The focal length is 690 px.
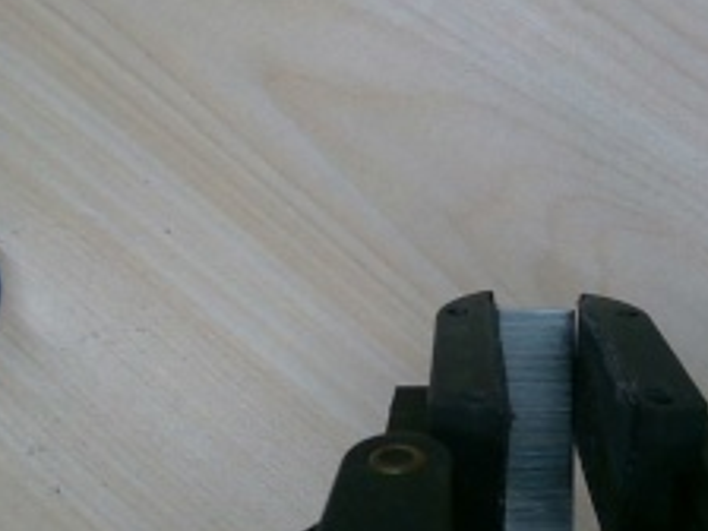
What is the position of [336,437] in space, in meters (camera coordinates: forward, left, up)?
(0.154, 0.003, -0.038)

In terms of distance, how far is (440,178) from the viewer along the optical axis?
0.516 feet

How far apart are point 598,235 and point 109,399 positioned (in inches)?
4.62

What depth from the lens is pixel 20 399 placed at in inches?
6.78

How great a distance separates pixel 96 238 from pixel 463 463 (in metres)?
0.126

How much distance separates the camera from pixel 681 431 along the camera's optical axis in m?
0.068

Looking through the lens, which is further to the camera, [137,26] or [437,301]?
[137,26]

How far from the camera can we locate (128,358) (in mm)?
168

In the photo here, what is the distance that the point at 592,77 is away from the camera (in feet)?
0.500

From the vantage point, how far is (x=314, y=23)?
17.0 centimetres

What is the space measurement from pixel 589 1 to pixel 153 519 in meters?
0.154

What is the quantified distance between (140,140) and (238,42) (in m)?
0.033

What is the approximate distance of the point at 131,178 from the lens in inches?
6.88

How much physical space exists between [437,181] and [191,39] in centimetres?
6.9

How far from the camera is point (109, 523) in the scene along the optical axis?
6.41 inches

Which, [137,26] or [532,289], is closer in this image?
[532,289]

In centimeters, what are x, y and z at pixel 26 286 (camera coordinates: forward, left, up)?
(17.6, 7.5, -0.5)

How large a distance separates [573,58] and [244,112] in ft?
0.254

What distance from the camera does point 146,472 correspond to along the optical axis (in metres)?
0.162

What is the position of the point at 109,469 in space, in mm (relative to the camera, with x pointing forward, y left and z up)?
(165, 54, -47)

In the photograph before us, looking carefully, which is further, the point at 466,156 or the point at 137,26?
the point at 137,26
